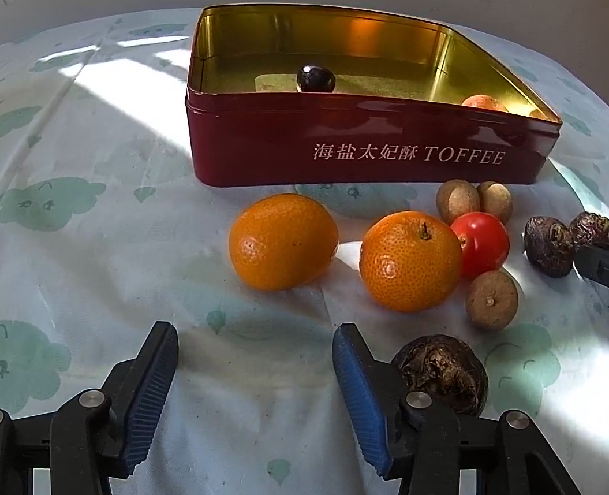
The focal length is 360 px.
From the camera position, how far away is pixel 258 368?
12.0cm

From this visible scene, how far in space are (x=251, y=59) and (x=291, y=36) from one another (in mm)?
43

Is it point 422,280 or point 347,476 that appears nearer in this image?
point 347,476

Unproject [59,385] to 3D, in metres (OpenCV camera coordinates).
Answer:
(-0.088, 0.053, 0.101)

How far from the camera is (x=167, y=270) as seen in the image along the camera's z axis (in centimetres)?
14.0

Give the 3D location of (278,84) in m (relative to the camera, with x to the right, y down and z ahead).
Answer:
(-0.017, -0.122, 0.246)

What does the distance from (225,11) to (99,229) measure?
21.5 centimetres

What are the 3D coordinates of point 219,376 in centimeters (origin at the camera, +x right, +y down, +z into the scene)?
(-2.9, 4.5, 11.6)

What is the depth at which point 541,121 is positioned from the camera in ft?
0.562

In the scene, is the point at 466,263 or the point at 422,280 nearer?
the point at 422,280

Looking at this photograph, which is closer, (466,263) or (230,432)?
(230,432)

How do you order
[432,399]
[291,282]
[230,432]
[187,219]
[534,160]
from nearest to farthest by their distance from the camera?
[432,399], [230,432], [291,282], [187,219], [534,160]

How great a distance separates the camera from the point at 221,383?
114 mm

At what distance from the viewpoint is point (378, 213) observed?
0.576ft

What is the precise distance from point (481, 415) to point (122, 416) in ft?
0.411

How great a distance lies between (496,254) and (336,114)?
3.72 inches

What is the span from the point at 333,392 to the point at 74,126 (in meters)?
0.230

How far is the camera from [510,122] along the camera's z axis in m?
0.168

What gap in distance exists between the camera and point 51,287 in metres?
0.124

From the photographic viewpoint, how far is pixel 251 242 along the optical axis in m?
0.123

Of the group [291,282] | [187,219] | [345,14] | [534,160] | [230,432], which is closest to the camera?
[230,432]

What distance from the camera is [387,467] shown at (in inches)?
2.60

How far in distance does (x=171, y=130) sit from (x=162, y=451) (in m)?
0.179
